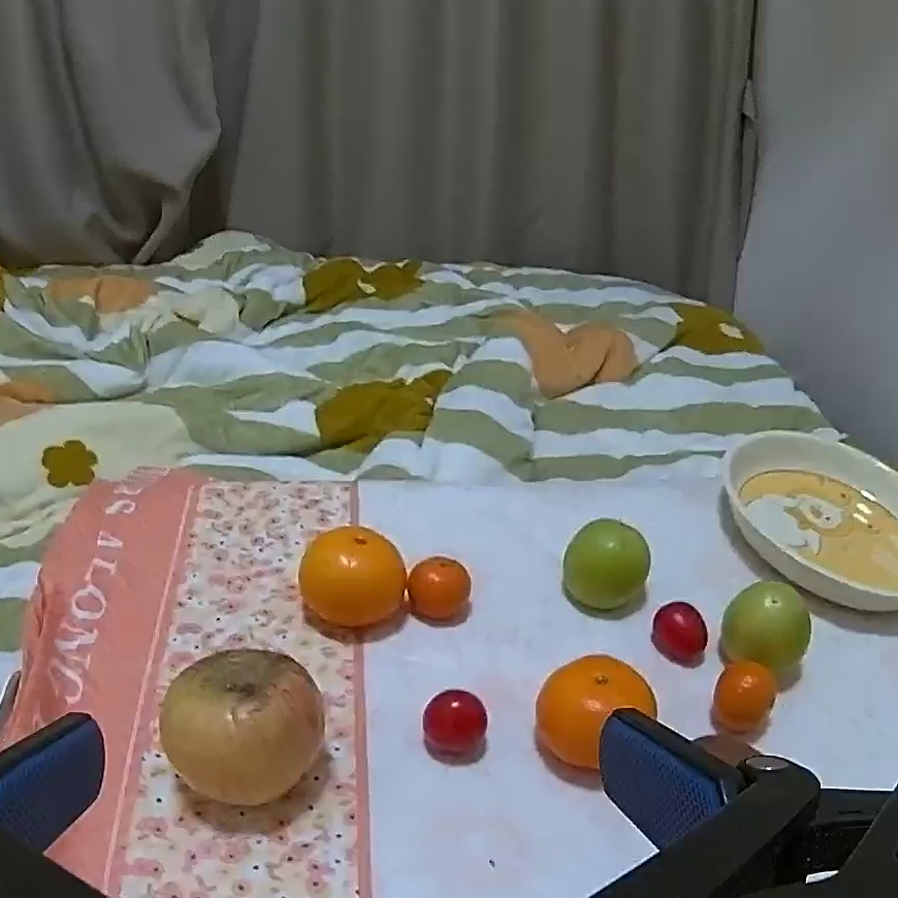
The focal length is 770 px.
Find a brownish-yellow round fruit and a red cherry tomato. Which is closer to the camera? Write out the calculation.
Brownish-yellow round fruit: at (239, 726), depth ≈ 30.5 cm
Red cherry tomato: at (452, 720), depth ≈ 35.2 cm
Depths: 30.5 < 35.2
Answer: brownish-yellow round fruit
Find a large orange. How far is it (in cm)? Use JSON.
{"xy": [589, 688], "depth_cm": 34.3}
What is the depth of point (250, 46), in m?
1.246
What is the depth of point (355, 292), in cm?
131.3
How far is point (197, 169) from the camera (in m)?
1.292
